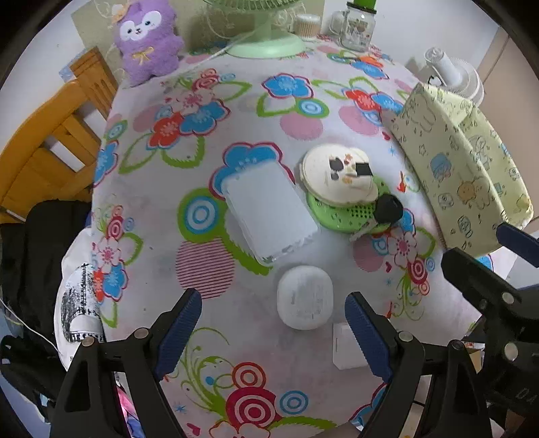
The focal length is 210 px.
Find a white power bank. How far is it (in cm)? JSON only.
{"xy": [269, 212], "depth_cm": 16.7}
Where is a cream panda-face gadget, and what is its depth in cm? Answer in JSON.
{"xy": [338, 175], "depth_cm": 19.2}
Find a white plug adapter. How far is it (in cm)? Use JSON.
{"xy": [347, 347], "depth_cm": 14.6}
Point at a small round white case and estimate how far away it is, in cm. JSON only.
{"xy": [305, 306], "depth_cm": 15.8}
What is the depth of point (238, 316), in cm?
17.1
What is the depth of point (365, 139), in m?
0.231
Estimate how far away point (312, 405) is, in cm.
14.4
